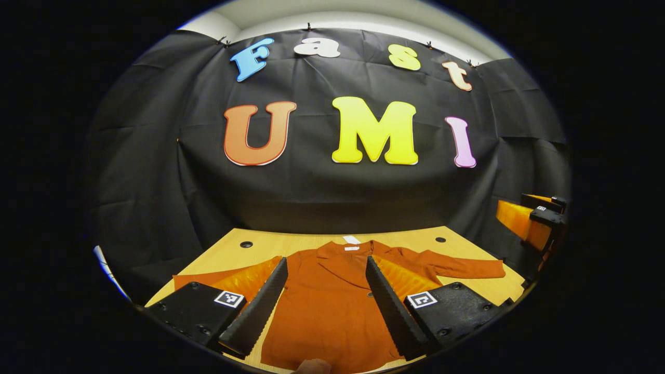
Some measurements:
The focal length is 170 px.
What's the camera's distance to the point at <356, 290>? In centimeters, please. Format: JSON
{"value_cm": 34.7}
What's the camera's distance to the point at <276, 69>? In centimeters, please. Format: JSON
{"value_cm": 56.7}
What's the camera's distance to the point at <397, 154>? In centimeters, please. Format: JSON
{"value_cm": 59.9}
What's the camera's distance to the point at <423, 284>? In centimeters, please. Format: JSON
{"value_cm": 8.0}
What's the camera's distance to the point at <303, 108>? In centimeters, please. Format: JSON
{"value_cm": 59.1}
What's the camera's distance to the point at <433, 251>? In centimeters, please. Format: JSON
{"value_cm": 47.8}
